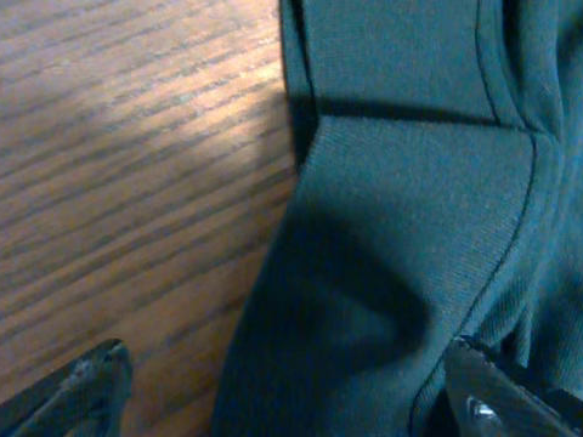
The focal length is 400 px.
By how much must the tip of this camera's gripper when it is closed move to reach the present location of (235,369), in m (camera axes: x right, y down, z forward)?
(-0.013, 0.006, 0.008)

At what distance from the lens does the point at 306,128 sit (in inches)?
4.72

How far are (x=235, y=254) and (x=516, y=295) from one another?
0.086 m

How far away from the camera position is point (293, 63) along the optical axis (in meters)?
0.121

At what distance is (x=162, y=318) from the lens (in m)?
0.102

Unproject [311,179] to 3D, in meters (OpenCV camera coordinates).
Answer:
(0.006, -0.011, 0.111)

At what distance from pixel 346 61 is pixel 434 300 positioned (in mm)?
78

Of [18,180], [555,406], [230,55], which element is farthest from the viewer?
[230,55]

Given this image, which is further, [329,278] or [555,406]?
[329,278]

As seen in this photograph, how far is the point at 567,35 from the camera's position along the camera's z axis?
15.3cm

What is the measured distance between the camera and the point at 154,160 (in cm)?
10.6

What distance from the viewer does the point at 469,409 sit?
0.278 feet

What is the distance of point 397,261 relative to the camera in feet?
0.361

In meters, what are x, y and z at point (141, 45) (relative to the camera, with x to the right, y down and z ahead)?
(-0.042, -0.048, 0.109)

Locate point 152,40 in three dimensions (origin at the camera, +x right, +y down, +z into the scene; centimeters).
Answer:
(-3.9, -5.0, 11.0)

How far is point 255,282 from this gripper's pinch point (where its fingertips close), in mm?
23

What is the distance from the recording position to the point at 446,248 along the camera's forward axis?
0.364 ft

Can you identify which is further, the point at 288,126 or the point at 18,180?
the point at 288,126

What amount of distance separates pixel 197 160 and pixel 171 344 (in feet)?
0.162

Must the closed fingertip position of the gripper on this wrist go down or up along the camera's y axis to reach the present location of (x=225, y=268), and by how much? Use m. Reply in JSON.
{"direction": "up", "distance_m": 0.020}

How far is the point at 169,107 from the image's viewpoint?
0.357 ft

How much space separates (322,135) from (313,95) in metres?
0.018

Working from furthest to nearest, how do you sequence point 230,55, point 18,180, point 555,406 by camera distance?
point 230,55 → point 18,180 → point 555,406

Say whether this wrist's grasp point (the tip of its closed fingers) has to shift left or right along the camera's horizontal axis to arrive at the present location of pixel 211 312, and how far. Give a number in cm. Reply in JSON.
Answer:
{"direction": "left", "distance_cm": 2.0}

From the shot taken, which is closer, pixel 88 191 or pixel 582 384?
pixel 88 191

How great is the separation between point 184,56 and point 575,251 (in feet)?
0.478
